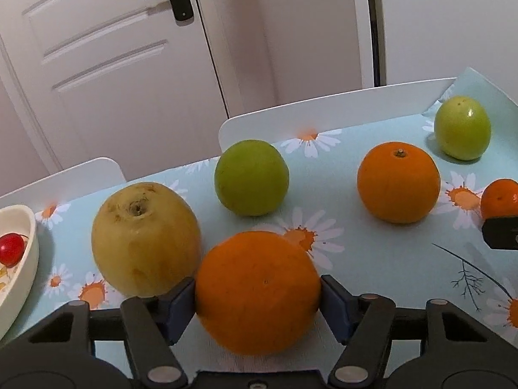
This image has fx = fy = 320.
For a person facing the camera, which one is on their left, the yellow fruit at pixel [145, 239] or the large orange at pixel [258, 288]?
the large orange

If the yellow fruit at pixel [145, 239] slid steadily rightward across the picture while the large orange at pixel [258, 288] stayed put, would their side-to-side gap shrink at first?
yes

